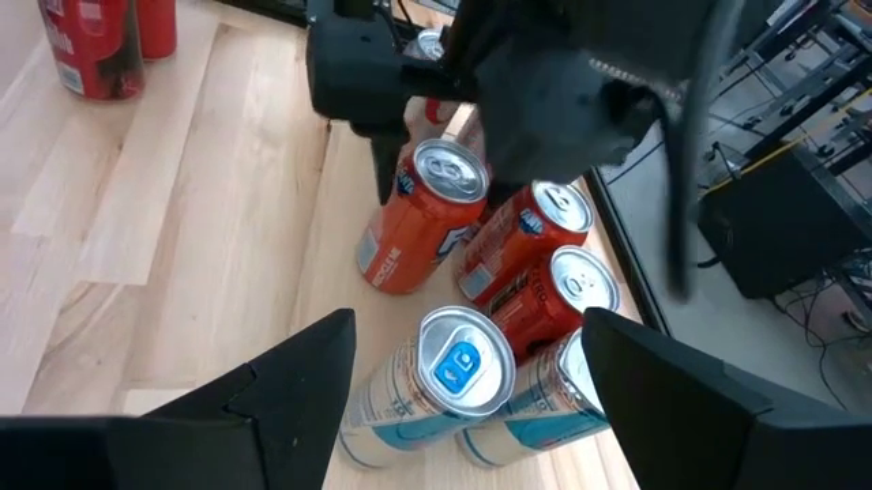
<question>Consider two claims. First: the red can at (416, 229) is farther from the lens than the blue-and-white can at (443, 381). Second: the blue-and-white can at (443, 381) is farther from the lens than the red can at (416, 229). Which one is correct, the second claim or the first claim?</question>
<answer>The first claim.</answer>
<question>If someone wrongly assumed the blue-and-white can at (443, 381) and the red can at (416, 229) were equally far from the camera, would they underestimate or overestimate how big the red can at (416, 229) is compared with the blue-and-white can at (443, 381)?</question>
<answer>Underestimate.</answer>
